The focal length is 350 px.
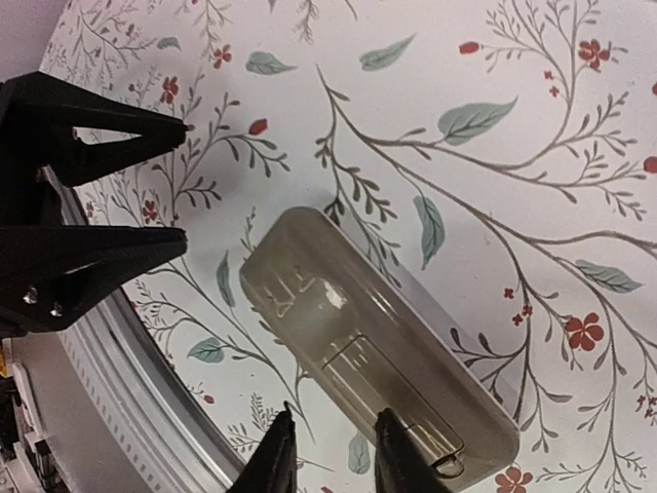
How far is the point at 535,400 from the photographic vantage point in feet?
0.36

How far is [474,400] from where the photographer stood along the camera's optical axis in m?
0.11

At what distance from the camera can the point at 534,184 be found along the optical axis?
108 mm

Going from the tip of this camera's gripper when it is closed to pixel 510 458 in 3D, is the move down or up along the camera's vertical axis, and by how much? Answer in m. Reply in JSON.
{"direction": "down", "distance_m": 0.025}

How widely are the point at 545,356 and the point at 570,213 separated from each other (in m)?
0.05

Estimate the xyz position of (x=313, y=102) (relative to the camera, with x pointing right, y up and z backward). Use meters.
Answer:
(-0.007, 0.062, -0.144)

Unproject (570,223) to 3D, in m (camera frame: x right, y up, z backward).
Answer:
(0.084, 0.007, -0.103)

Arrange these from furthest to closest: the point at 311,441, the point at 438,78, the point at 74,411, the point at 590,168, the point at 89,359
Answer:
1. the point at 74,411
2. the point at 89,359
3. the point at 311,441
4. the point at 438,78
5. the point at 590,168

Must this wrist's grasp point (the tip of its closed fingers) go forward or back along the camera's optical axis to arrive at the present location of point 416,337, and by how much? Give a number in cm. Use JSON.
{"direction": "forward", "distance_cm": 2.1}

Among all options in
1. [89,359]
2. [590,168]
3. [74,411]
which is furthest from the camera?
[74,411]

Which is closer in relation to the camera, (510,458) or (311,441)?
(510,458)

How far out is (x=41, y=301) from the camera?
101 millimetres

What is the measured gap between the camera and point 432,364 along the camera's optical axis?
0.11m

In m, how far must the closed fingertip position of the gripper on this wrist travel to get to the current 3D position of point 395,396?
0.03

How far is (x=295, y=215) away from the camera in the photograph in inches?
5.20

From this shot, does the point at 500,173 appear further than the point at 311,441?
No

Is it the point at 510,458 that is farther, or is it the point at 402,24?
the point at 402,24

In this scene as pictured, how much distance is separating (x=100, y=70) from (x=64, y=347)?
0.928ft

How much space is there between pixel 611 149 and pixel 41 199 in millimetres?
240

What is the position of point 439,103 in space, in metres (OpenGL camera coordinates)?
(0.042, 0.053, -0.121)

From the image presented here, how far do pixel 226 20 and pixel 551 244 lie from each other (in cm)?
19.6

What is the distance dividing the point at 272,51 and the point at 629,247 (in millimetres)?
175

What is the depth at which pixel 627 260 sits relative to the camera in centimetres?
9.3

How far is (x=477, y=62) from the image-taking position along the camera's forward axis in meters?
0.11

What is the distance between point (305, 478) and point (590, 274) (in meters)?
0.17

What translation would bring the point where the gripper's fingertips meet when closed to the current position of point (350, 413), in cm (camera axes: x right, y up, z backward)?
(0.7, -1.3, -3.1)

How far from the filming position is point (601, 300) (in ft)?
0.32
